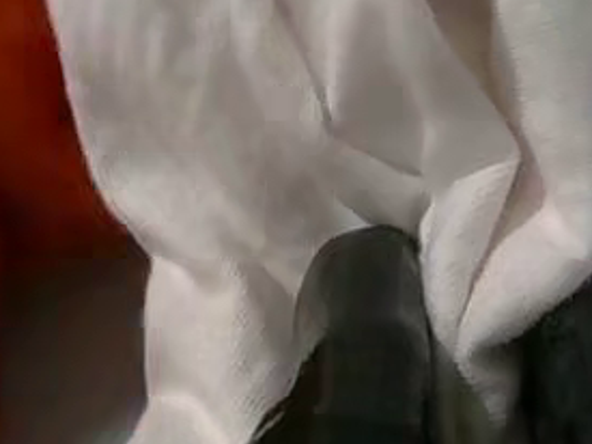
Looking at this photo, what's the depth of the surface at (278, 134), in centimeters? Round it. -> About 10 centimeters.
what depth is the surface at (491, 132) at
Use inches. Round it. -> About 3 inches.
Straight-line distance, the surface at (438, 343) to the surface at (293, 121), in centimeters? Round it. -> About 3 centimeters.
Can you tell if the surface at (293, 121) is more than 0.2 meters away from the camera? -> No.
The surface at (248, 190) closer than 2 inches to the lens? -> No.
